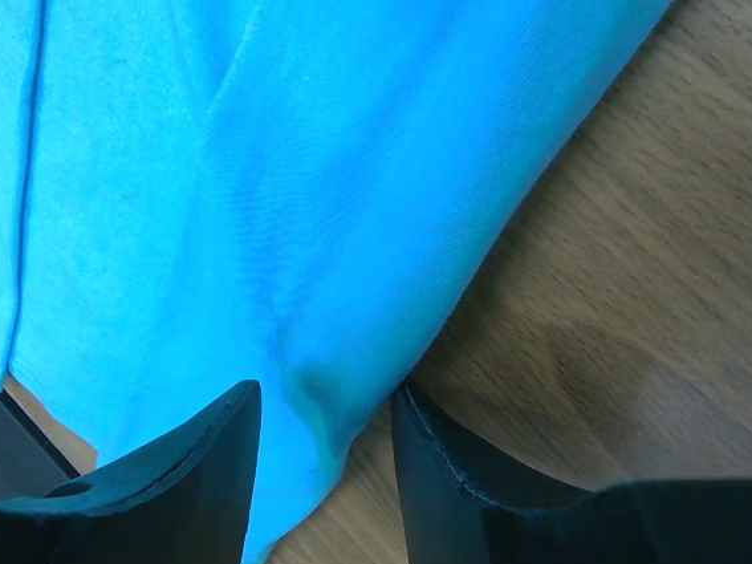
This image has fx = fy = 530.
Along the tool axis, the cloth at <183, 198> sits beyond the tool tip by 5 cm.
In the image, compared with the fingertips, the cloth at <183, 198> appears higher.
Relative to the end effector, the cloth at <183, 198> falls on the left.
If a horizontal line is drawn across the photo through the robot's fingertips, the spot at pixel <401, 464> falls below it.
